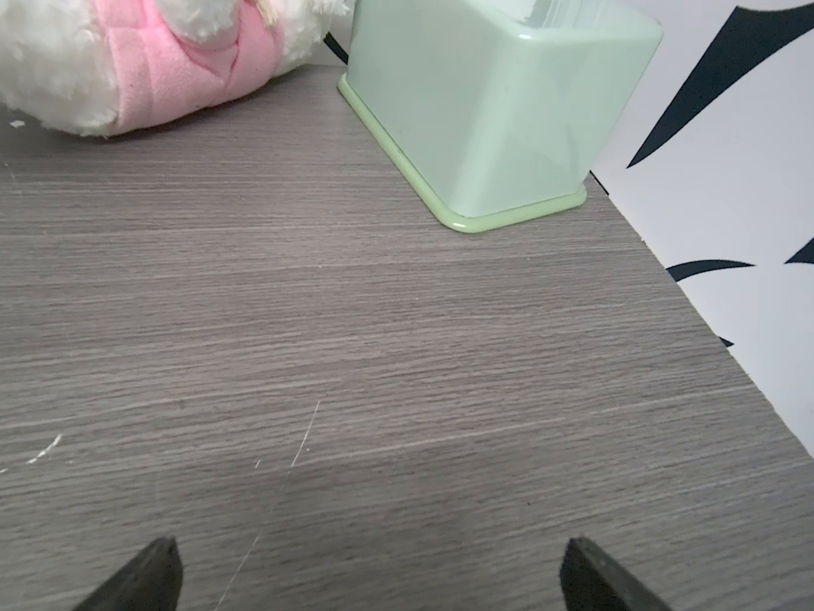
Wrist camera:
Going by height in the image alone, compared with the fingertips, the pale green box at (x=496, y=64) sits higher.
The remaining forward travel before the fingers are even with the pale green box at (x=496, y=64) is 0.175 metres.
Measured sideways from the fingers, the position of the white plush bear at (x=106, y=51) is 0.132 metres left.
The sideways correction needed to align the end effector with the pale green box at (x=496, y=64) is 0.058 metres right.
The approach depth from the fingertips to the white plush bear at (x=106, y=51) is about 0.161 metres.
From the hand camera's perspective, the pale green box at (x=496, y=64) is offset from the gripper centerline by 0.111 metres up.
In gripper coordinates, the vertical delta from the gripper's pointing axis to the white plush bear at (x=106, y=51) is 0.114 metres up.
